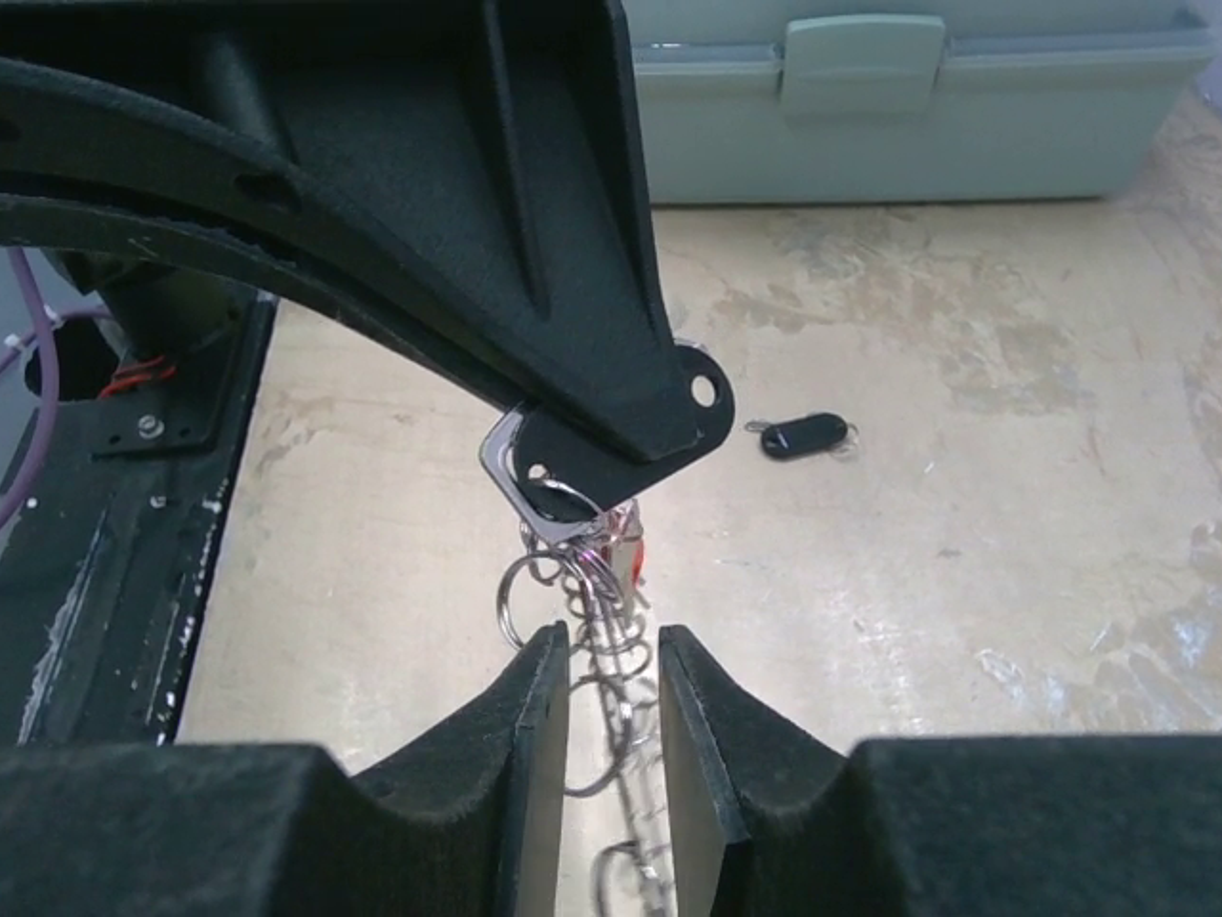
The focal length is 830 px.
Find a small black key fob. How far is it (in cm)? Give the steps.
Pixel: (797, 438)
Edges: (763, 446), (846, 426)
Apparent size = √((846 - 763)² + (446 - 426)²) = 85 px
Physical size ≈ 4.8 cm
Depth = focal length × physical size / apparent size = 830 × 4.8 / 85 = 46.9 cm
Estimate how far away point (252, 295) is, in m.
0.544
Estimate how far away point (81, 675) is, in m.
0.387
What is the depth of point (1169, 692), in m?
0.357
